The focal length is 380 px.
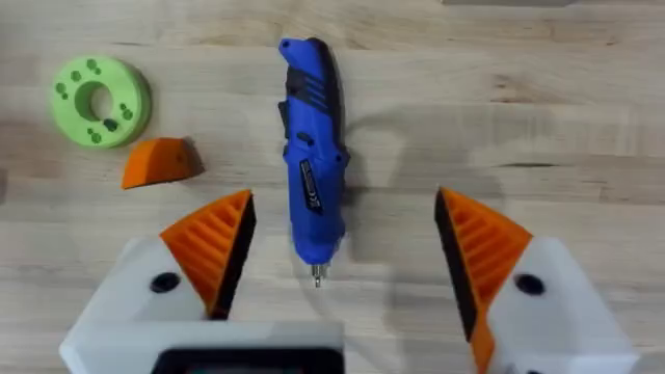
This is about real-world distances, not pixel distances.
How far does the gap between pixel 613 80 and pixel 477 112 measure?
0.127 meters

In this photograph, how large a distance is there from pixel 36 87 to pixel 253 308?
0.310 meters

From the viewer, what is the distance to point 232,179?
1.241ft

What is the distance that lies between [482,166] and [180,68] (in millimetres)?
309

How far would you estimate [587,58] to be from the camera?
352 millimetres

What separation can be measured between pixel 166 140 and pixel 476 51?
0.975 feet

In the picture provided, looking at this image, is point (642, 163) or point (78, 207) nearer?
point (642, 163)

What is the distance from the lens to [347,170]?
0.372 m

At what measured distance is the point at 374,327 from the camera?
0.383 m

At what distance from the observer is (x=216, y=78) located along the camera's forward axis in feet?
1.218

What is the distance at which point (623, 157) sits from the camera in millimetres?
357

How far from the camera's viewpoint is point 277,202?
0.378m

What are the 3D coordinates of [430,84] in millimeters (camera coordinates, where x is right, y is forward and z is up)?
(89, 361, 92)

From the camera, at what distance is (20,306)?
40.1cm

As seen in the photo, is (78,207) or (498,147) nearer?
(498,147)

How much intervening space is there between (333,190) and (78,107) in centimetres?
25.7

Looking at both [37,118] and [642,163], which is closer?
[642,163]

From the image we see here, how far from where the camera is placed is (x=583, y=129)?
0.357 meters

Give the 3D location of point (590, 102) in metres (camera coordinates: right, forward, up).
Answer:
(0.237, 0.355, 0.074)

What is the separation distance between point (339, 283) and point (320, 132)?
0.154 metres

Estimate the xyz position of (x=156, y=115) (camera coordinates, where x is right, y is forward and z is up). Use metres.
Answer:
(-0.179, 0.377, 0.065)
